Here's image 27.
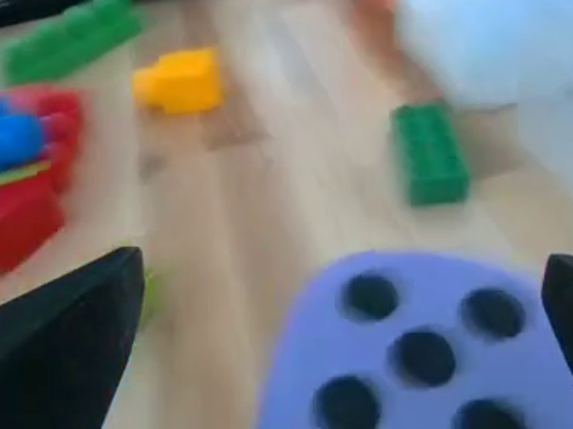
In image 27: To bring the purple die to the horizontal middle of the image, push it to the left.
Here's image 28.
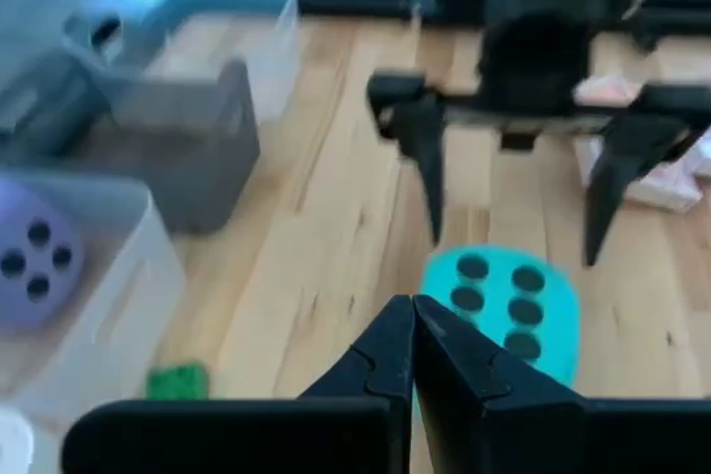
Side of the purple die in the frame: left.
